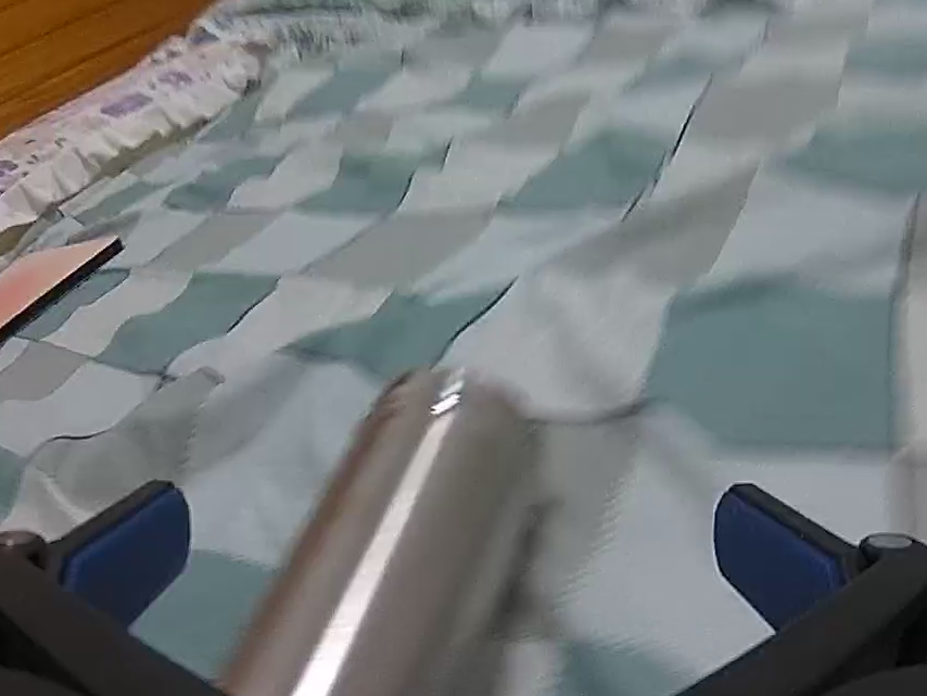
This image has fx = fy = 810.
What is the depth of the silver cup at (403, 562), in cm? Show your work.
Real size ~ 6.0 cm
Endpoints: (314, 512), (494, 613)
Size in pixels = sqrt((494 - 314)**2 + (613 - 512)**2) = 206 px
Distance from the camera = focal length * real size / size in pixels = 810 * 6.0 / 206 = 23.6 cm
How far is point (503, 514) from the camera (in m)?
0.24
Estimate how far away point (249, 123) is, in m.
0.96
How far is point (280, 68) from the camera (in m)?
1.07
